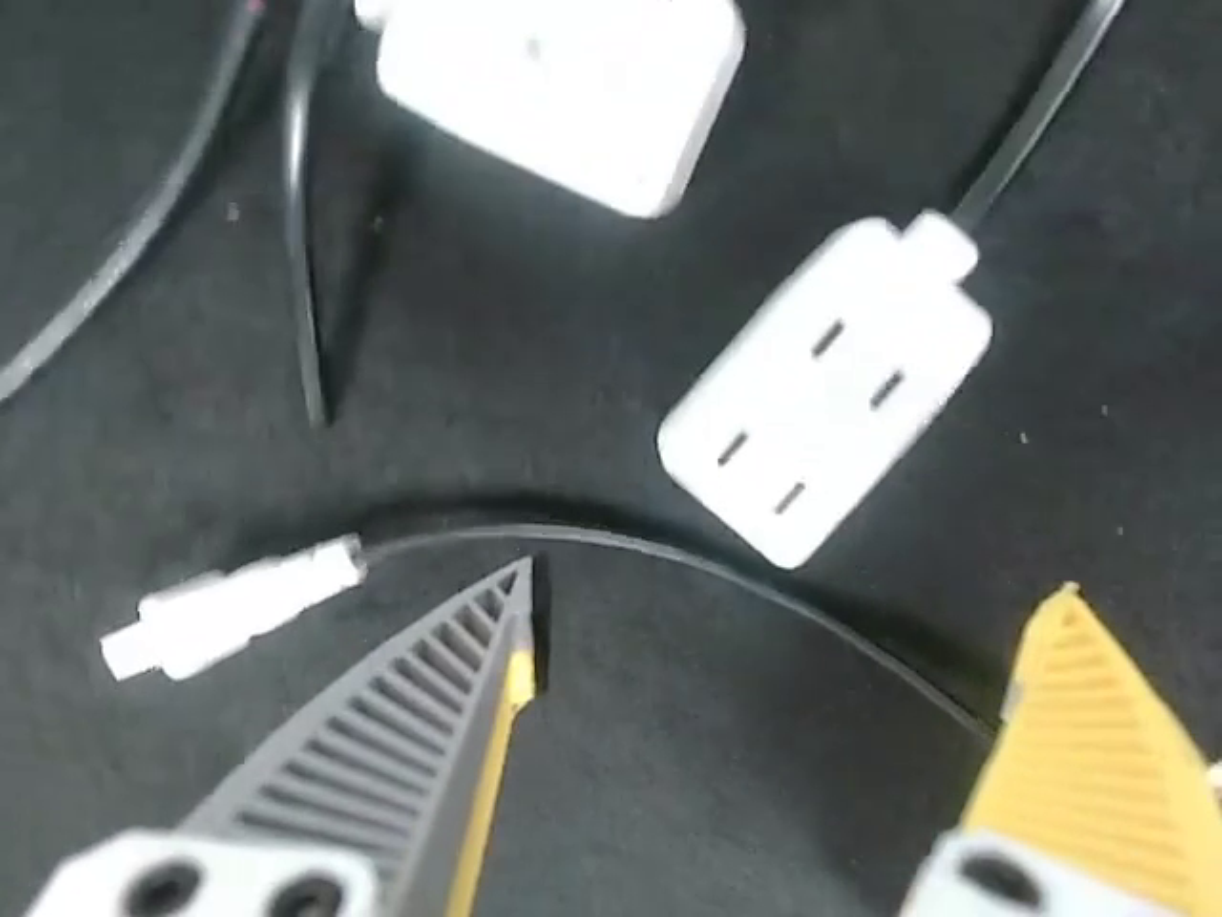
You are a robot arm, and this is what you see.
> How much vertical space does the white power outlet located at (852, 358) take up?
1.7 centimetres
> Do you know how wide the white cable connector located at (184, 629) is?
1.5 centimetres
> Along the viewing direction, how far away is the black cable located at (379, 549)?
17.5 centimetres
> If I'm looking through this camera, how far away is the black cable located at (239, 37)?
15.1 centimetres
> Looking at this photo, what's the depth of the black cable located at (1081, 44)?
13.2 centimetres
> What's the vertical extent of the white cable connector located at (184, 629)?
2.0 centimetres
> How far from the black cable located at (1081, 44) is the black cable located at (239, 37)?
13.7 centimetres
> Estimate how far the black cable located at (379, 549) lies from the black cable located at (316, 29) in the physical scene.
9.5 centimetres
